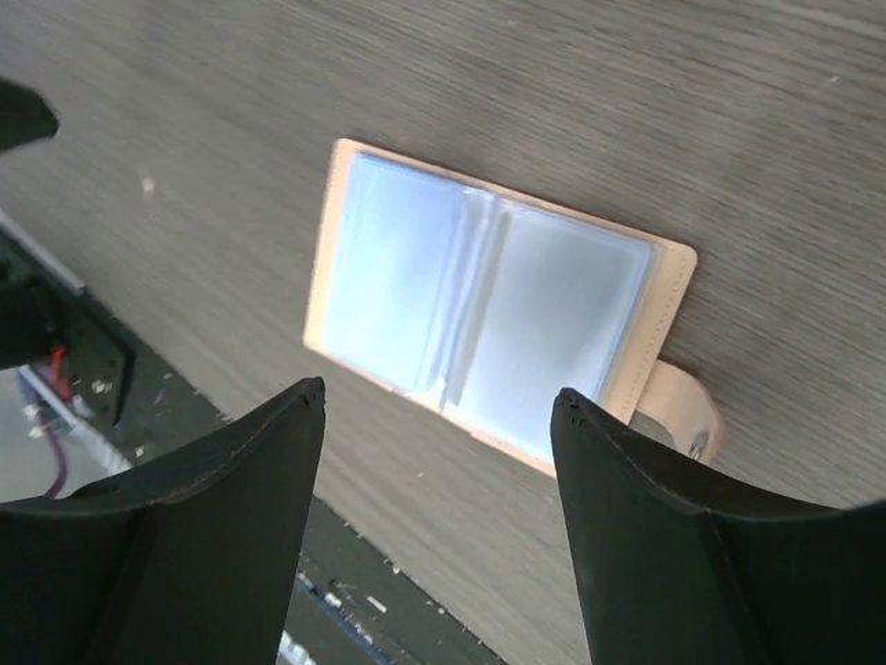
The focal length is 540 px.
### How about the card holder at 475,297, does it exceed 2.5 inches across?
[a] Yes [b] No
a

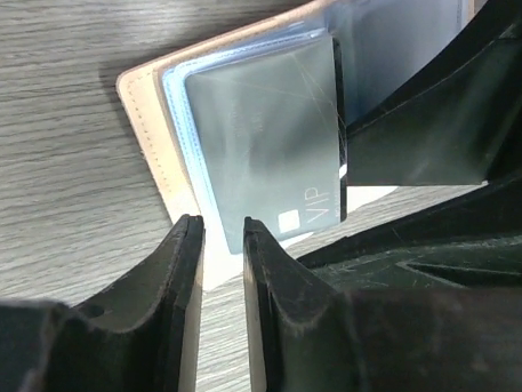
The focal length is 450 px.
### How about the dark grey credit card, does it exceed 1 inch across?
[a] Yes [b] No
a

